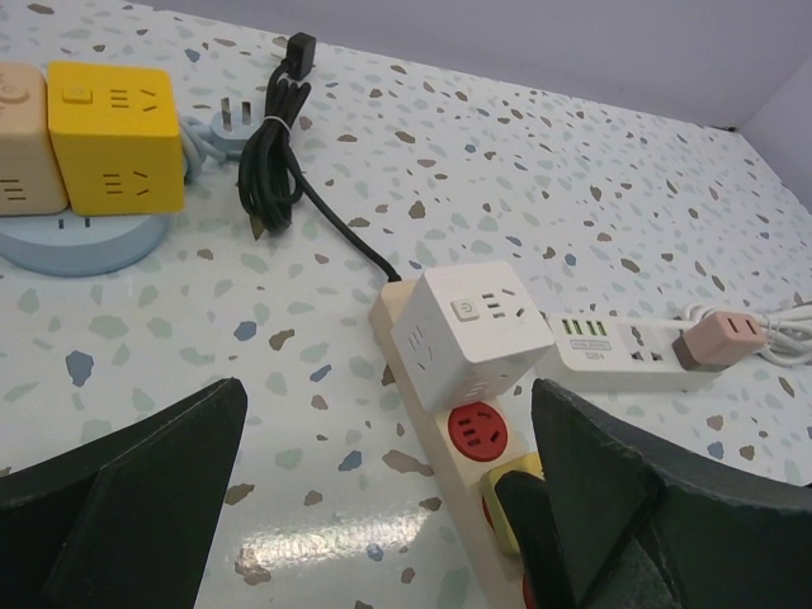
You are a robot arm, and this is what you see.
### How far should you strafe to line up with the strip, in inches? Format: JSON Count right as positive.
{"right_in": 0.1}

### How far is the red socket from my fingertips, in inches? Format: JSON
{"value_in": 5.8}

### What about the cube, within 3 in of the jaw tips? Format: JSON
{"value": false}

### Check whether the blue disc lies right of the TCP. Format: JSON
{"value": false}

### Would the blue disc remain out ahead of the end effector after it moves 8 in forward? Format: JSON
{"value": false}

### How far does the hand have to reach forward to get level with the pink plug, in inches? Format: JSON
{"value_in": 5.0}

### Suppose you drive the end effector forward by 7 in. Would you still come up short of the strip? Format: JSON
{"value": false}

